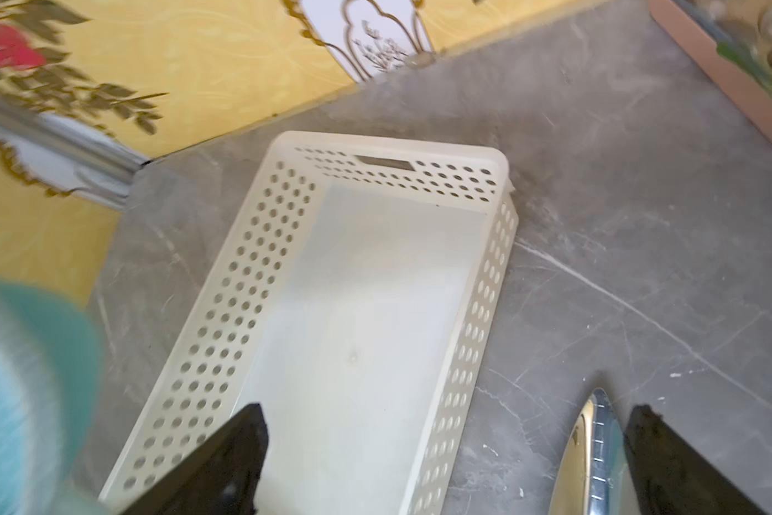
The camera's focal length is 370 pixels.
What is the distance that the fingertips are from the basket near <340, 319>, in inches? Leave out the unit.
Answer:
11.5
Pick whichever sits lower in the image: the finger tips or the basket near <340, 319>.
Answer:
the finger tips
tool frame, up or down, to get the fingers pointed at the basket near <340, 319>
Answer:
down
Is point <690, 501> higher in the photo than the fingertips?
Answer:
no
